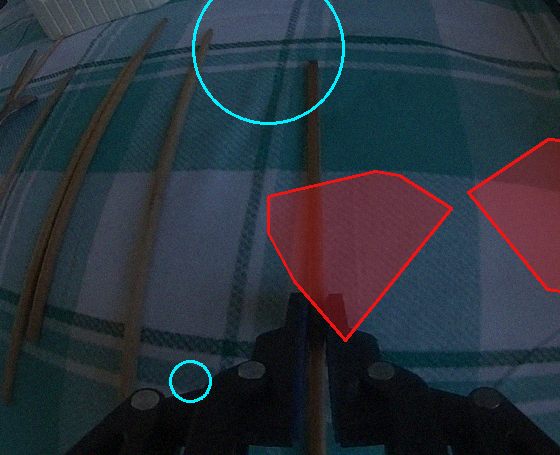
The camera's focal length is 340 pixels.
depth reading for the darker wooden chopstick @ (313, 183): 0.147 meters
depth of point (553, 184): 0.128 meters
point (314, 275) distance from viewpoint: 0.130 meters
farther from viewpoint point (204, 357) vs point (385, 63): Point (385, 63)
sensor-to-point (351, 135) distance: 0.155 meters
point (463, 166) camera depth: 0.140 meters
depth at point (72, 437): 0.114 meters
